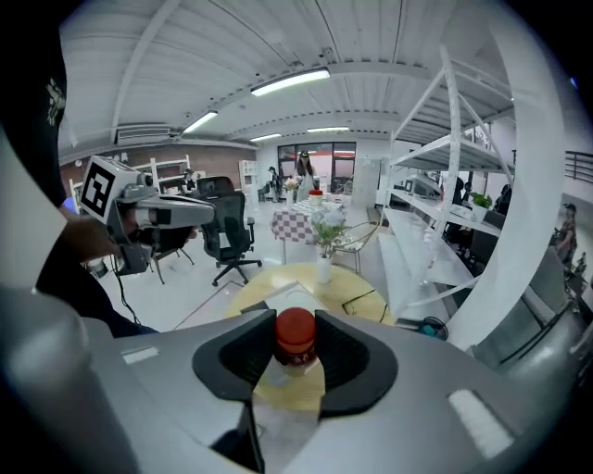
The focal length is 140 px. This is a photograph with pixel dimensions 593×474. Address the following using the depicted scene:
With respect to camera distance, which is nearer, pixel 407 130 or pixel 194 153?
pixel 407 130

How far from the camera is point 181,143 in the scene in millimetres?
3076

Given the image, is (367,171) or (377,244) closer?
(377,244)

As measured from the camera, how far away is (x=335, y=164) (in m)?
4.863

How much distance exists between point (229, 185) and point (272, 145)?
526.5cm

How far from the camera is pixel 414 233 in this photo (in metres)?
1.321

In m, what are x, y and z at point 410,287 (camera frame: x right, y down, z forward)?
(0.774, 0.315, 0.760)

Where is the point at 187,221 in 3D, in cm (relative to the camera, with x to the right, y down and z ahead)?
(-14.6, -2.6, 15.9)

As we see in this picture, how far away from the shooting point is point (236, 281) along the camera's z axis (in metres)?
1.586

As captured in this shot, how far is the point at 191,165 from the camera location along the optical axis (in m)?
3.588

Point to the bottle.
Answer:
[295,334]

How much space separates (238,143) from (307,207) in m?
4.959

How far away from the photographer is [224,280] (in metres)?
1.608

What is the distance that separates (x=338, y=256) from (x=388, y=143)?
4843 mm

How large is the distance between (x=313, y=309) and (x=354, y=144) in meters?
5.770

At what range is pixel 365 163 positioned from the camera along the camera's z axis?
4275mm

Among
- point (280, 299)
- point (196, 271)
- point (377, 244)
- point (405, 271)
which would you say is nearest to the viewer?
point (280, 299)

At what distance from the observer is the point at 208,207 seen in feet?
0.570
